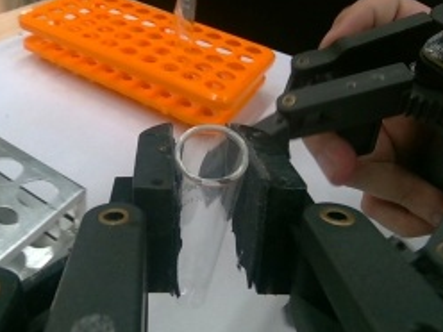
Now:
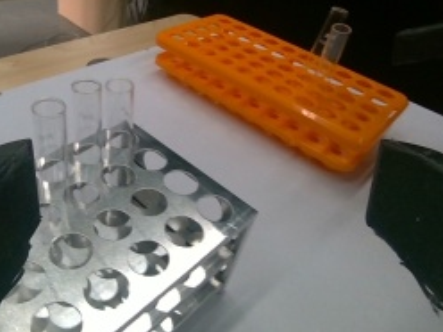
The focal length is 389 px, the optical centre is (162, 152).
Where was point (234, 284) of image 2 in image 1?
hidden
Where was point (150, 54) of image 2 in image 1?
[21, 38]
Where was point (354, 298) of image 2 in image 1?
[222, 255]
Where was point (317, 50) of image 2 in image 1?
[179, 14]
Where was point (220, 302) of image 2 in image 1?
hidden
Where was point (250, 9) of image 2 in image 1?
out of view
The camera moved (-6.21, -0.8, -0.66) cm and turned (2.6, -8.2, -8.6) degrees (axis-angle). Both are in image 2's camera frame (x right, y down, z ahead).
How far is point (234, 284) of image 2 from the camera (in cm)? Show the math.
Match in image 1: hidden, so can't triangulate
Depth ≈ 24.9 cm
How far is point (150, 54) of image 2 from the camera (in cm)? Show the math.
Match in image 1: (21, 38)
Lens distortion: small
Corrected for the turn = (21, 38) rotated by (-2.6, 8.2, 8.6) degrees = (99, 46)
Disparity in x = 99 - 150 = -51 px
Pixels from centre = 99 - 162 = -63 px
Depth = (focal length * move right - pixels from centre * move ahead) / disparity = (389 * (-6.21) - (-63) * (-0.66)) / (-51) = (-2415.69 - 41.58) / (-51) = -2457.27 / (-51) = 48.2 cm
